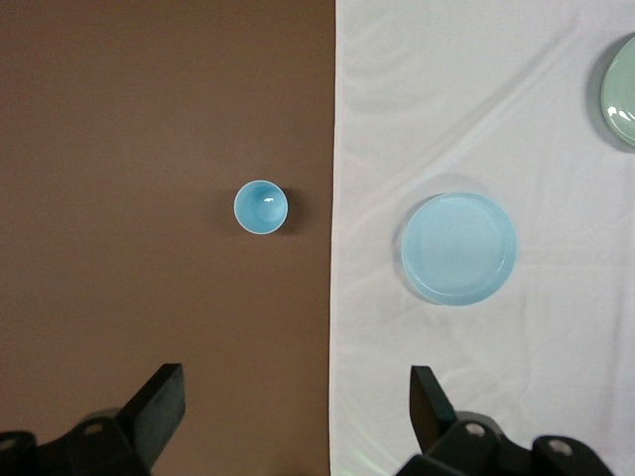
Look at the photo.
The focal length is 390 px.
Estimate depth: point (112, 25). (Unit: centimeters) Format: JSON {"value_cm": 59.8}
How much is the distance from point (570, 285) to the cup at pixel (260, 206)? (Unit: centimeters) Format: JSON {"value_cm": 52.7}
Does the photo show a plate? Format: JSON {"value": true}
Point (455, 231) is how far from point (236, 295)? (Unit: centimeters) Format: JSON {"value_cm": 37.5}
